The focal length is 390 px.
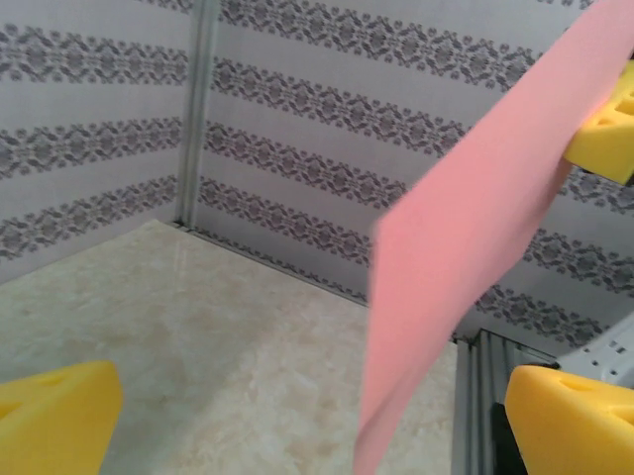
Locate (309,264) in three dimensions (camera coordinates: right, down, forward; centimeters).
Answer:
(-0.2, 5.4, 89.2)

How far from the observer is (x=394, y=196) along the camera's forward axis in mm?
773

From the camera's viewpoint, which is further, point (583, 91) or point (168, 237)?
point (168, 237)

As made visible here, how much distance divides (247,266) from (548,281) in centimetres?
58.0

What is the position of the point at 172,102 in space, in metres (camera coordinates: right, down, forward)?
(-0.286, -0.288, 0.805)

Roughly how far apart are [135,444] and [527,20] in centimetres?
79.8

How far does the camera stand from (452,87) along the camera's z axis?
669mm

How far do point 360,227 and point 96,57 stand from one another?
0.555 m

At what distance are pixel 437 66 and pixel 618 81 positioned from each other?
0.539 metres

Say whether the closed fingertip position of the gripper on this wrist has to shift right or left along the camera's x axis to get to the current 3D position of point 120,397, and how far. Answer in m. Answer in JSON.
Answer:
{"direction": "left", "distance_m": 0.048}

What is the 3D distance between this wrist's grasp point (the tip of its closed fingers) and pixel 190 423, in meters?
0.437

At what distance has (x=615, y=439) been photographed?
62mm

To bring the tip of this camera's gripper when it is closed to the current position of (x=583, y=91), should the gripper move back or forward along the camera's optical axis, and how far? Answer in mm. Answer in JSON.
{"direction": "forward", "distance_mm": 63}

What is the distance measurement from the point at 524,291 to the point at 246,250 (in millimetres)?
605

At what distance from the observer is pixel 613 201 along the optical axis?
63.9cm

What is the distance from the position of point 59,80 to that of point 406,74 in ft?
1.826

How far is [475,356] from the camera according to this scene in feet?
2.330

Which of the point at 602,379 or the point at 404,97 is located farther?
the point at 404,97

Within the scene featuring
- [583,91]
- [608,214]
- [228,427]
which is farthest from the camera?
[608,214]

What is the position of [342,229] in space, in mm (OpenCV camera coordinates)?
(68, -25, 837)

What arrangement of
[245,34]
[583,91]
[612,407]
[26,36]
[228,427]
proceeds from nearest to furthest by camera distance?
1. [612,407]
2. [583,91]
3. [228,427]
4. [26,36]
5. [245,34]

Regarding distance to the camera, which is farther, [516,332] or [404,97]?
[516,332]

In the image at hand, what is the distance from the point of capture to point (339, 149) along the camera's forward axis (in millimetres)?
781

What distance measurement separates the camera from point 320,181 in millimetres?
819

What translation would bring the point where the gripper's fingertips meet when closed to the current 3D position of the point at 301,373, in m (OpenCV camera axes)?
(-0.014, 0.162, 0.483)

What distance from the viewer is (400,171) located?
751 millimetres

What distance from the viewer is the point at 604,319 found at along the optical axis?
0.704 m
